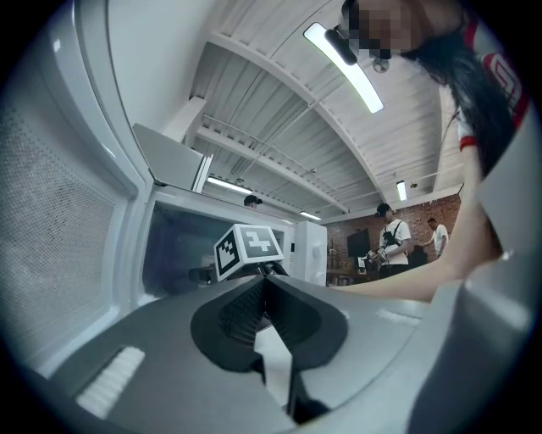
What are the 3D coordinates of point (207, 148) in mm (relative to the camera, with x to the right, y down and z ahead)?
(-1347, -1431, 2380)

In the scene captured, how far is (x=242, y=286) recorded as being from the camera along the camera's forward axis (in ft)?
0.277

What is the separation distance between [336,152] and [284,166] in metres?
1.166

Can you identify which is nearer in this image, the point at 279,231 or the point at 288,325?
the point at 288,325

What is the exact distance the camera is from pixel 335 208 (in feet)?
13.620

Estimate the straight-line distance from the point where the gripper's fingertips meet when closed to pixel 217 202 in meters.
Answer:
0.180

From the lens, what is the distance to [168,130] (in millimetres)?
1039

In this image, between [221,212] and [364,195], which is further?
[364,195]

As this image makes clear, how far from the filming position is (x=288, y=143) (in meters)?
2.193

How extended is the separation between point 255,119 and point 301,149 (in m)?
1.015

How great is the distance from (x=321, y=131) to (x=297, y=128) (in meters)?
0.408

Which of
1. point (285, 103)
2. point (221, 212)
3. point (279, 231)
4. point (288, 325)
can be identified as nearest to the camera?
point (288, 325)

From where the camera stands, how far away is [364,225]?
3.666m

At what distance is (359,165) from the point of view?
2395 mm

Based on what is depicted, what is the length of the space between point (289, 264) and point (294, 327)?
0.239m

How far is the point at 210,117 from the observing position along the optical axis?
1.645 metres

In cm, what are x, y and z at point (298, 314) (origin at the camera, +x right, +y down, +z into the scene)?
(1.7, 6.1, 6.7)

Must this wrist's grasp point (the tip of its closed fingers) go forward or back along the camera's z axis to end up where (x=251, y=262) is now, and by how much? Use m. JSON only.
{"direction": "forward", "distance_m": 0.049}

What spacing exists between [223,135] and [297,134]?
1354 millimetres

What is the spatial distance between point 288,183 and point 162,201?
11.212ft

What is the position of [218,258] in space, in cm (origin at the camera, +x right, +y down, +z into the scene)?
(-8.2, 6.7, 18.8)

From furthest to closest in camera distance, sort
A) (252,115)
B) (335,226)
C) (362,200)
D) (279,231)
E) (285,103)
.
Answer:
(335,226) > (362,200) > (252,115) > (285,103) > (279,231)

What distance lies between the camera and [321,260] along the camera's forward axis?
0.319 meters

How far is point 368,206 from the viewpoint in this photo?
390.3 cm

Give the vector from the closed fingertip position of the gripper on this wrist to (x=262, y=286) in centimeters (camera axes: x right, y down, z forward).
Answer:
(-1.4, 0.7, -0.9)

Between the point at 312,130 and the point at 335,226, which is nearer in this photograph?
the point at 312,130

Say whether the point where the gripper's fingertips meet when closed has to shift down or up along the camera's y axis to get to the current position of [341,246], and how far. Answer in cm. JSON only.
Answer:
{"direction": "down", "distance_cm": 97.4}
